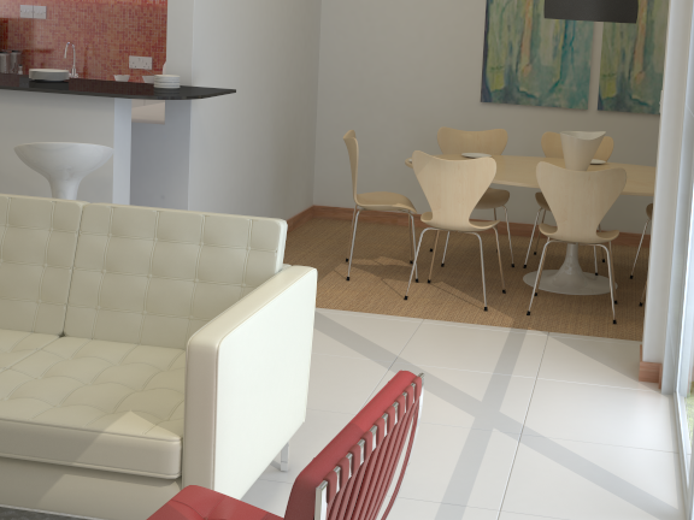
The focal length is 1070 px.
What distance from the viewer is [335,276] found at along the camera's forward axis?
6909mm

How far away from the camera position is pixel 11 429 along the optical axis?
3.38 m

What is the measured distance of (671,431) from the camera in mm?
4532

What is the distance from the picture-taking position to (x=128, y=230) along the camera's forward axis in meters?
4.09

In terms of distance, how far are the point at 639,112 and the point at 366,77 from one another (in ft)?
7.02

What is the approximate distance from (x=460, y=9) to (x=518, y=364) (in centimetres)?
365

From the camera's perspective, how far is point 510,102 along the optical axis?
807cm

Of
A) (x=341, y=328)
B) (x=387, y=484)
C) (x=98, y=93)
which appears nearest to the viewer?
(x=387, y=484)

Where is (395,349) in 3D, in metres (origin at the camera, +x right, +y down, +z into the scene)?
(0.25, 0.45, 5.50)

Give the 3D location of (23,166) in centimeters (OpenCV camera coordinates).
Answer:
(-169, -50, 577)

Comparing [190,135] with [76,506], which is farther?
[190,135]

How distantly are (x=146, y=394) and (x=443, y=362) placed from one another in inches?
81.0

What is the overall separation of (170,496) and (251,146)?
4.10 m

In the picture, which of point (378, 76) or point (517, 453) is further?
point (378, 76)

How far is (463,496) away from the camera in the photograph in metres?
3.92

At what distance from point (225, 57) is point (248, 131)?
2.22 feet

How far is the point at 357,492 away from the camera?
7.92 feet

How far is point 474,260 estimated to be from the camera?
7451mm

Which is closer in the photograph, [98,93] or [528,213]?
[98,93]

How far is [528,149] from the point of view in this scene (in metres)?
8.13

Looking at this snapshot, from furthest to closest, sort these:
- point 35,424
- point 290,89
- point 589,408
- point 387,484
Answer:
point 290,89 > point 589,408 > point 35,424 > point 387,484

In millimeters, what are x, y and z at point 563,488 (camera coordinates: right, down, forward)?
(799, 837, 3996)

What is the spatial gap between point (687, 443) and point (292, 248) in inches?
158
